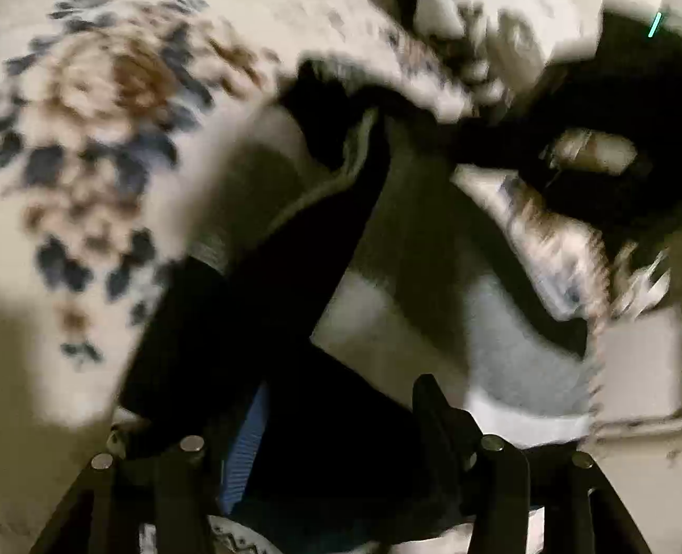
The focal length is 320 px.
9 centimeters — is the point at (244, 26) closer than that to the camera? No
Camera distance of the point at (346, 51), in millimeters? 241 millimeters
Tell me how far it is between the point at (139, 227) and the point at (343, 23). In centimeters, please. 28.2 centimeters
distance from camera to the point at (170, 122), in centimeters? 13.9 centimeters
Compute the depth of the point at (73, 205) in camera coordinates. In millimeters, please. 106 millimeters
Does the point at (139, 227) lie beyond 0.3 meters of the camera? No
